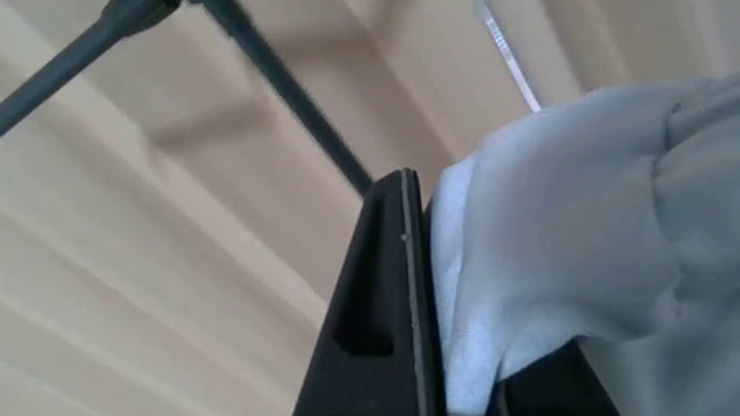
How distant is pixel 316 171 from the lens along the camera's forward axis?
738 mm

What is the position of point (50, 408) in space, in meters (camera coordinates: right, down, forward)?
(-0.629, 0.396, 1.081)

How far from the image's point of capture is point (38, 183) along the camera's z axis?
719mm

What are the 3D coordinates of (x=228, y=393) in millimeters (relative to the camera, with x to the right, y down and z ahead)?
(-272, 357, 1051)

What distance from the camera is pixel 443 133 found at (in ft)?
2.29

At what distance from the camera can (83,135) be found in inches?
27.08

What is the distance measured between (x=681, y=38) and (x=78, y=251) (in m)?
0.83

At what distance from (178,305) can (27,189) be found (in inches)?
10.79

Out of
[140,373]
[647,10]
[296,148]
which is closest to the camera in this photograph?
[647,10]

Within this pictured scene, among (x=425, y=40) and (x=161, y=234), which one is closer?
(x=425, y=40)

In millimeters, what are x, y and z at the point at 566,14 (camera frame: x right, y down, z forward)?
(214, -212, 590)

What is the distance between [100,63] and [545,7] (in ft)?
1.54

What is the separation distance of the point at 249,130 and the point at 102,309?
16.98 inches

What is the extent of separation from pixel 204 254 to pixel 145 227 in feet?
0.30

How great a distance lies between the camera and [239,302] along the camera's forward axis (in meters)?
0.89

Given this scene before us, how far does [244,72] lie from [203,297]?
15.33 inches

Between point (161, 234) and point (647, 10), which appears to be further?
point (161, 234)

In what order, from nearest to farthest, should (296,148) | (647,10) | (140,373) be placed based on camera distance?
(647,10), (296,148), (140,373)

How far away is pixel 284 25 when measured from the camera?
58.3cm

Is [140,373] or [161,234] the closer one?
[161,234]

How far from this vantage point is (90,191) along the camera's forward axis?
737 mm

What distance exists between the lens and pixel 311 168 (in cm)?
73.4

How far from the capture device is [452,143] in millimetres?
706
